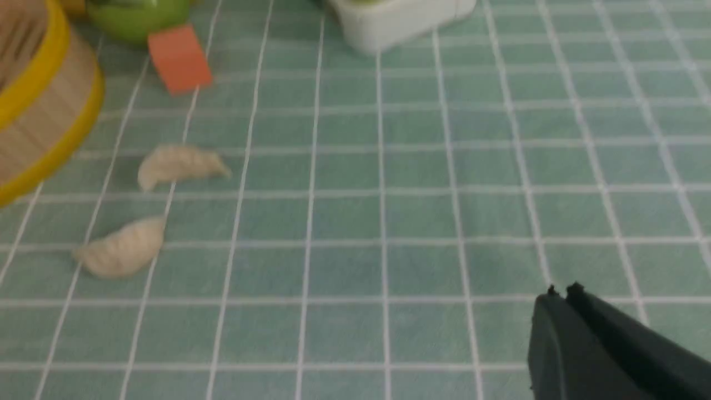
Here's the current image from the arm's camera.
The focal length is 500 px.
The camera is 278 millimetres above the tabletop.
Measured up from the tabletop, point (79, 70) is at 35 millimetres.
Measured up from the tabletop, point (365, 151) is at 0 millimetres.
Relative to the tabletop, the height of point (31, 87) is 59 millimetres.
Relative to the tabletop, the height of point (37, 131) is 34 millimetres.
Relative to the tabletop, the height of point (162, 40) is 38 millimetres.
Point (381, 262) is 0 millimetres above the tabletop.
